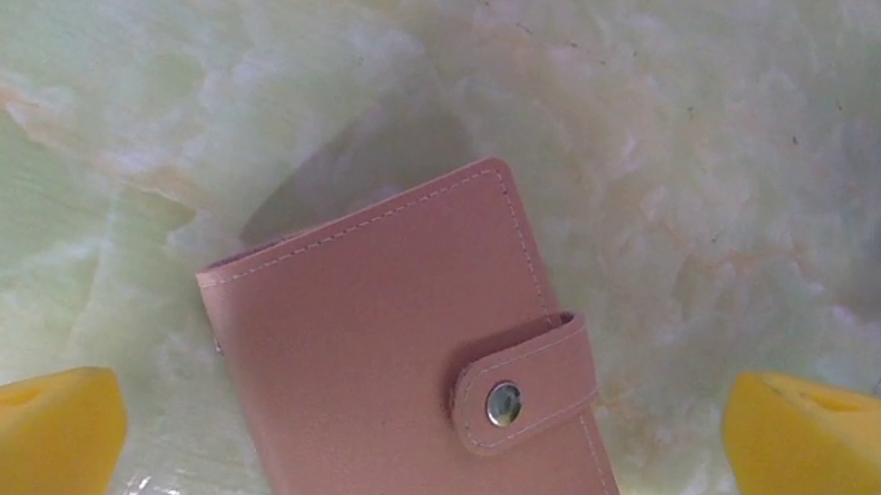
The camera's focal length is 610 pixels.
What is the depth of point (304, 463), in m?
0.125
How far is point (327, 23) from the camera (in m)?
0.144
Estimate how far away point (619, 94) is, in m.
0.182
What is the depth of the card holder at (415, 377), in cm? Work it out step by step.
Actual size ≈ 8.0 cm
Edge pixels: (259, 456), (587, 337)
Size in pixels = sqrt((587 - 259)^2 + (456 - 337)^2) = 349 px
Depth = focal length * actual size / size in pixels = 610 * 8.0 / 349 = 14.0 cm
